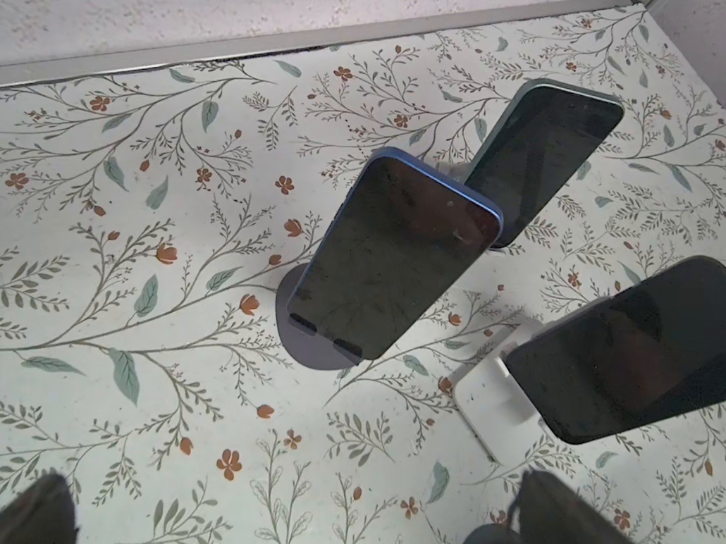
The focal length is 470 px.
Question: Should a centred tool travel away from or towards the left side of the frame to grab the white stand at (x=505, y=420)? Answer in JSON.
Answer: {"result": "away from"}

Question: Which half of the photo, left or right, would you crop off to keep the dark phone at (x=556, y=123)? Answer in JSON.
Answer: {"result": "left"}

